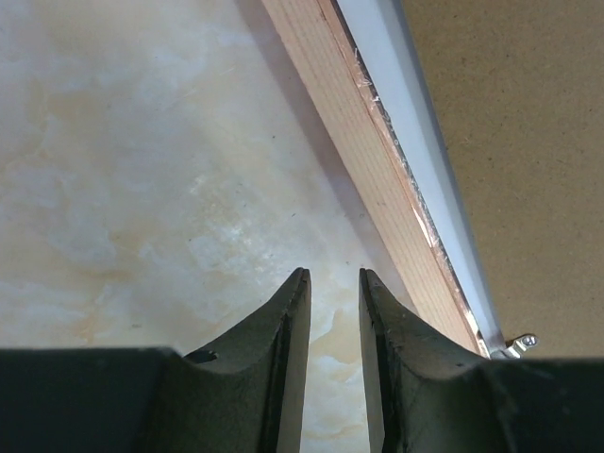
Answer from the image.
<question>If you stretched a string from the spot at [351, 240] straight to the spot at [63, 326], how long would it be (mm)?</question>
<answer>142 mm.</answer>
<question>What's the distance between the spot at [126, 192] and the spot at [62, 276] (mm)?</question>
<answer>53 mm.</answer>
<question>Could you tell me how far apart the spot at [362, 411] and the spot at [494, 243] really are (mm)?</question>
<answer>114 mm.</answer>
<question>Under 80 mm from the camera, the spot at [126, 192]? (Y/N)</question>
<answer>N.</answer>
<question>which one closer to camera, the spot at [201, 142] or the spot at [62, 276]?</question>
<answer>The spot at [201, 142].</answer>
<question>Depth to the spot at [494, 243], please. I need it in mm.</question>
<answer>174 mm.</answer>
